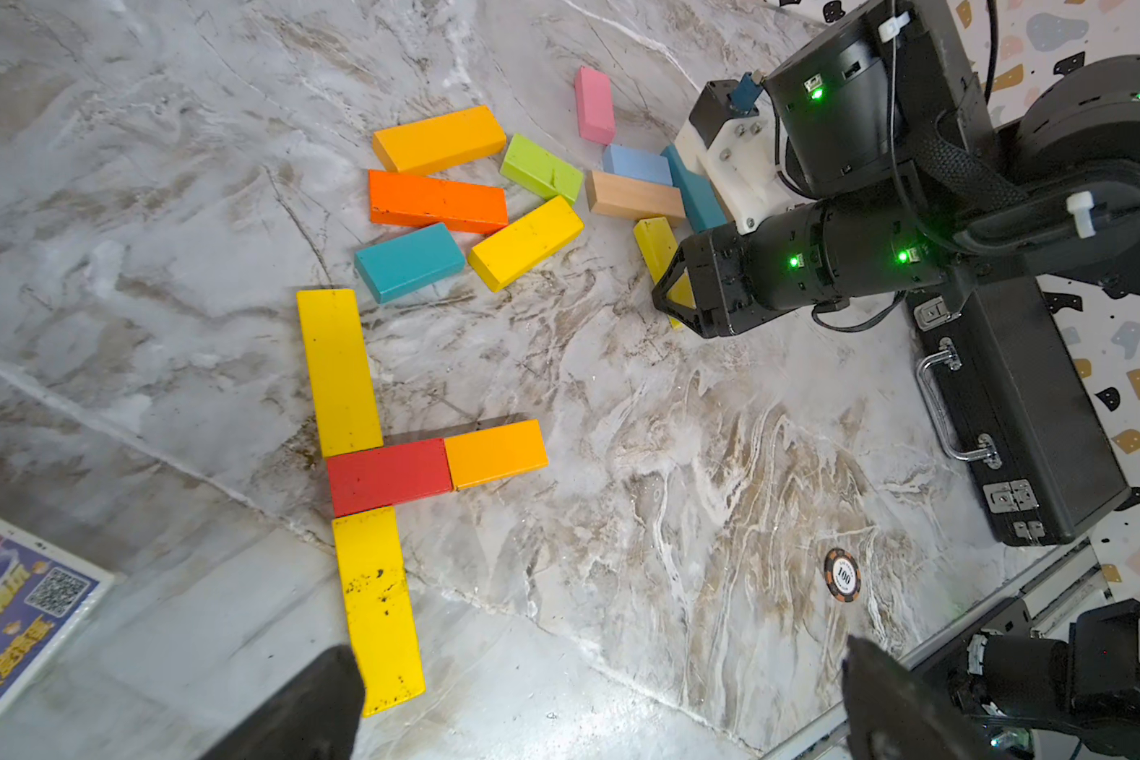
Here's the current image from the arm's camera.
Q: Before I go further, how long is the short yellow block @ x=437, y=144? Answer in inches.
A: About 3.6 inches.
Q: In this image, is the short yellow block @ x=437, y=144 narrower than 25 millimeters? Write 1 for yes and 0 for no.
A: 0
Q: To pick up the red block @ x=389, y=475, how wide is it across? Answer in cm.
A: I'd put it at 3.0 centimeters.
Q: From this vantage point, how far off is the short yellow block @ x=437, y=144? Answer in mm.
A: 338 millimeters or so.
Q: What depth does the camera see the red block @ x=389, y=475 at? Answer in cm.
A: I'd say 26.5 centimeters.
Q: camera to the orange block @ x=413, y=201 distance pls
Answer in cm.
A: Somewhere near 31.8 centimeters.
